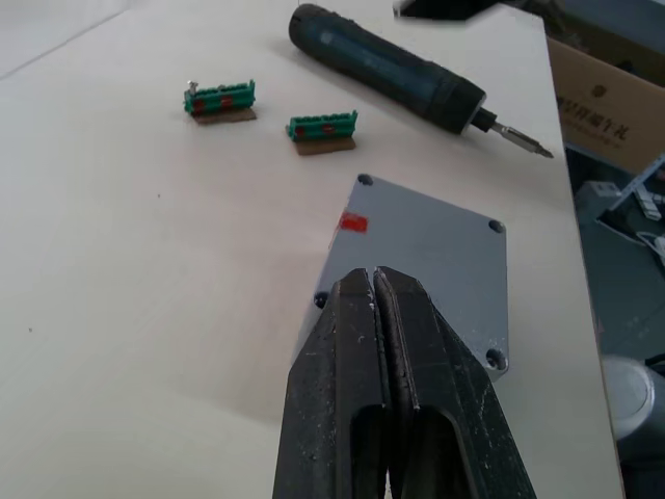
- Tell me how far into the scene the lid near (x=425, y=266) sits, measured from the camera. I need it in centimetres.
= 15.9
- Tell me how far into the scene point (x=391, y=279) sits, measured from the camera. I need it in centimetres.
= 8.3
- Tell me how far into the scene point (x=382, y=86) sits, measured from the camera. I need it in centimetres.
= 32.4
